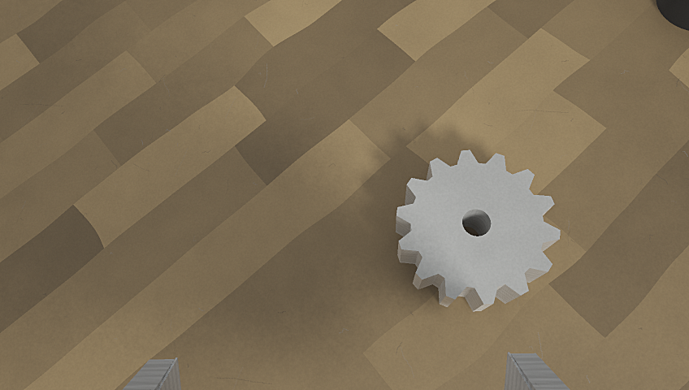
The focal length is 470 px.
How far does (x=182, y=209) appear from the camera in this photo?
0.648 feet

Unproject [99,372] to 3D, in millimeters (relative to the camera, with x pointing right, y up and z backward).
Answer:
(-92, -67, -178)

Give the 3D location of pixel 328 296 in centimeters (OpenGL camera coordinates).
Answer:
(-0.6, -3.9, -18.0)

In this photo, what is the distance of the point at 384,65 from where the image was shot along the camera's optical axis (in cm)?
21.3

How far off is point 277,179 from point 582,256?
0.403 ft

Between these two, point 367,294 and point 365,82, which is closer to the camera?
point 367,294

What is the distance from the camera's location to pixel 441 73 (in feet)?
0.685

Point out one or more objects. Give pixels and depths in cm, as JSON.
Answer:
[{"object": "gear", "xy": [482, 212], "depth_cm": 16.5}]

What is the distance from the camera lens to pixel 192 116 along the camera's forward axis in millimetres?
212

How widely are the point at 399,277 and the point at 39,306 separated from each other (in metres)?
0.144

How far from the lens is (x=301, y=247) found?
0.187 meters

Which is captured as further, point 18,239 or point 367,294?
point 18,239

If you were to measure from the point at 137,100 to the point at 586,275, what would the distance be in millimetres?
204

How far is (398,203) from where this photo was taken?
0.190m

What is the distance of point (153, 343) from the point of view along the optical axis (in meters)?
0.180

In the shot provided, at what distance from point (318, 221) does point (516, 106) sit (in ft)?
0.317

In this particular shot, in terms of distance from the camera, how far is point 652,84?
198mm

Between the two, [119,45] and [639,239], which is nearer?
[639,239]
